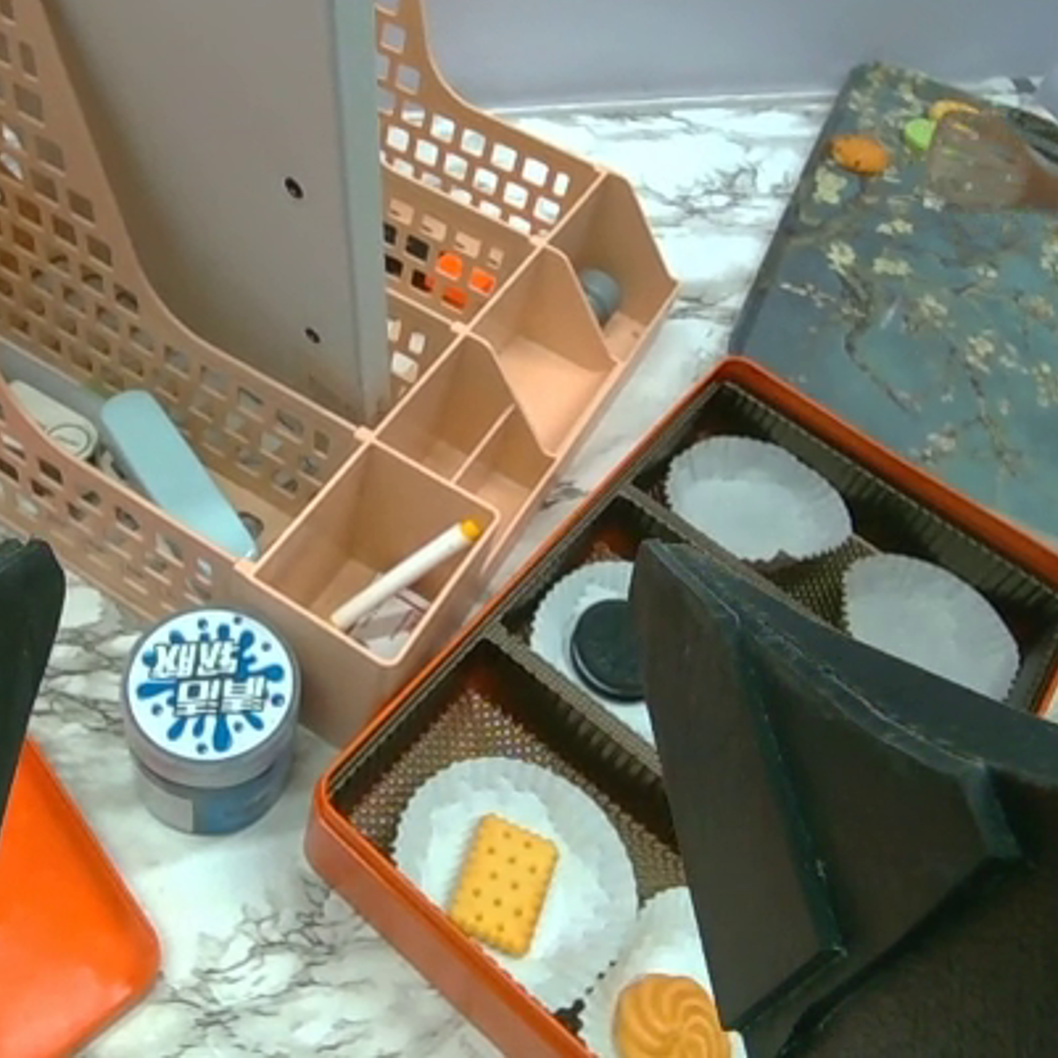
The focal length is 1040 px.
Input: Starting at the yellow-orange square cookie located at (502,879) and applying the offset to the orange round cookie located at (668,1017) twice, on which side of the orange round cookie located at (668,1017) do you land, left or right?
Output: right
Input: Which direction, left or right from the camera's perspective, does the yellow-orange square cookie located at (502,879) travel if someone pushes it directly toward the orange round cookie located at (668,1017)?
Output: right
